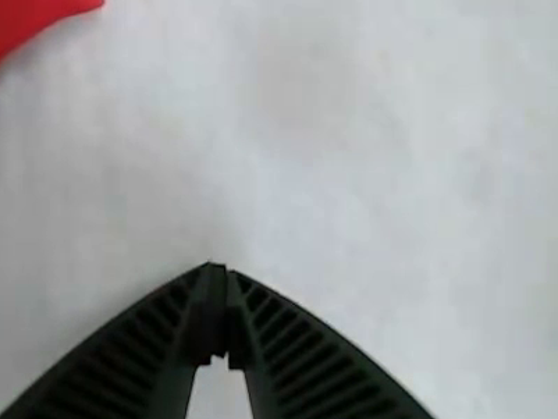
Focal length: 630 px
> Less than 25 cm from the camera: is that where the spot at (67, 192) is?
yes
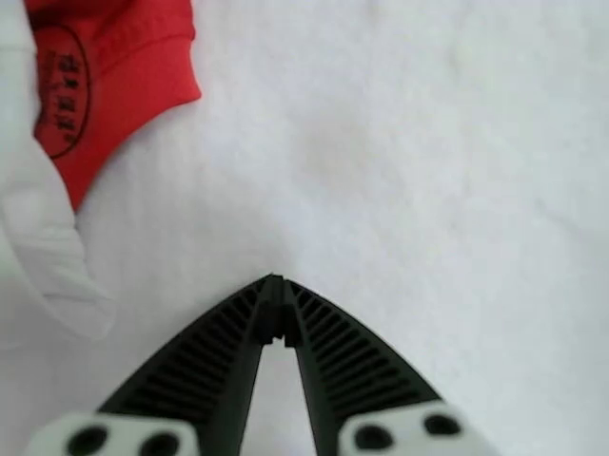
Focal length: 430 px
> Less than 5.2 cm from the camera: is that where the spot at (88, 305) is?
no
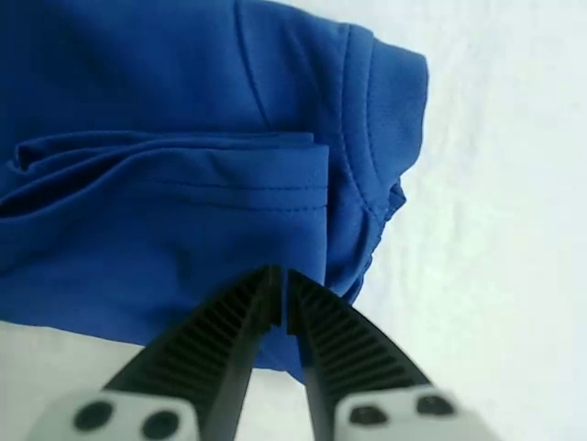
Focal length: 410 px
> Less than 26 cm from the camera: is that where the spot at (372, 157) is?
yes
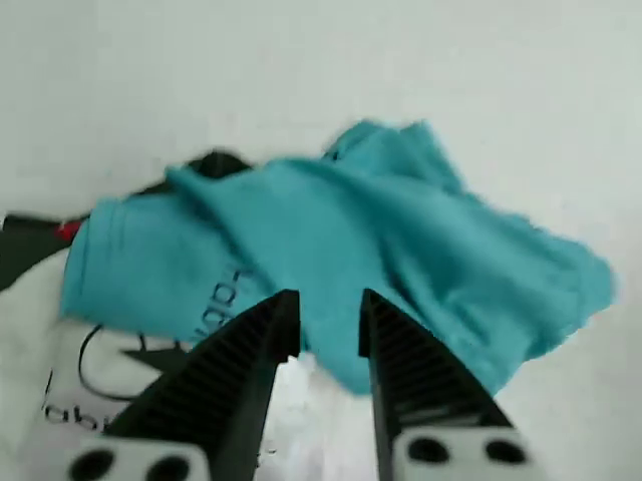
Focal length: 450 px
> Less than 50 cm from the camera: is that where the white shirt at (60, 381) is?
yes
